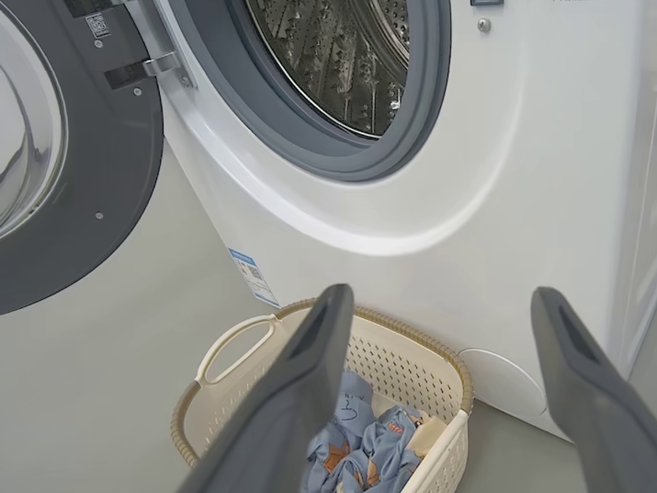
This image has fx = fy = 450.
> Is the basket at column 428, row 392 in front of pixel column 557, row 67, as seen from the camera?
nope
> So how far is pixel column 228, row 130 from the machine at column 563, row 165 in inches?
16 inches
> Tell me if pixel column 654, row 46 is nearer to the camera than 4 inches.
nope
> I need to know if pixel column 205, row 317 is closer than 19 inches to the camera.
nope
